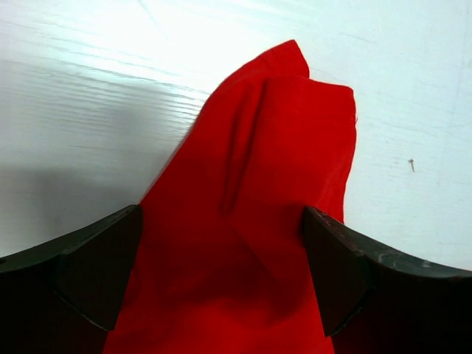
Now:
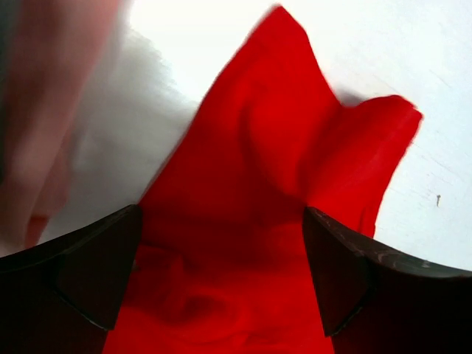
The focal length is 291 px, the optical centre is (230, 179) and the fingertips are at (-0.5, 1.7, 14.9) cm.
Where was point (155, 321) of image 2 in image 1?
out of view
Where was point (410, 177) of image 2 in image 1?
[367, 151]
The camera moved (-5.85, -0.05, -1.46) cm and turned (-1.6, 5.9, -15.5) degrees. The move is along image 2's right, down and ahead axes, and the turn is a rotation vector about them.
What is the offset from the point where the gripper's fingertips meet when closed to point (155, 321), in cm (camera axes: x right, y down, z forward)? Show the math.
Match in image 1: out of view, so can't triangulate
Depth by eye ≈ 15.5 cm
Right of the camera = (x - centre x) · depth / focal length = (155 - 230) · 15.5 / 291 = -4.0 cm
Down from the camera = (y - centre y) · depth / focal length = (321 - 179) · 15.5 / 291 = 7.6 cm
From the fingertips = (right, down, depth) - fingertips = (-4.0, 7.6, 15.5) - (-0.5, 1.7, 14.9) = (-3.5, 5.9, 0.6) cm
Between the fingers? no
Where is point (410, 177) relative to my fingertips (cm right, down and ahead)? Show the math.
Match in image 1: (367, 151)
Lens distortion: small
With the camera's turn undone = (367, 151) rotated by (1.6, -5.9, 15.5) degrees = (336, 176)
Parallax in x = 336 - 410 = -74 px
Pixels from centre = 336 - 230 = 106 px
Depth = (focal length · move right - pixels from centre · move ahead) / parallax = (291 · (-5.85) - 106 · (-1.46)) / (-74) = (-1702.35 - (-154.76)) / (-74) = -1547.59 / (-74) = 20.9 cm
Right of the camera = (x - centre x) · depth / focal length = (410 - 230) · 20.9 / 291 = 12.9 cm
Down from the camera = (y - centre y) · depth / focal length = (177 - 179) · 20.9 / 291 = -0.1 cm
From the fingertips = (right, down, depth) - fingertips = (12.9, -0.1, 20.9) - (-0.5, 1.7, 14.9) = (13.4, -1.8, 6.0) cm
Between the fingers? no
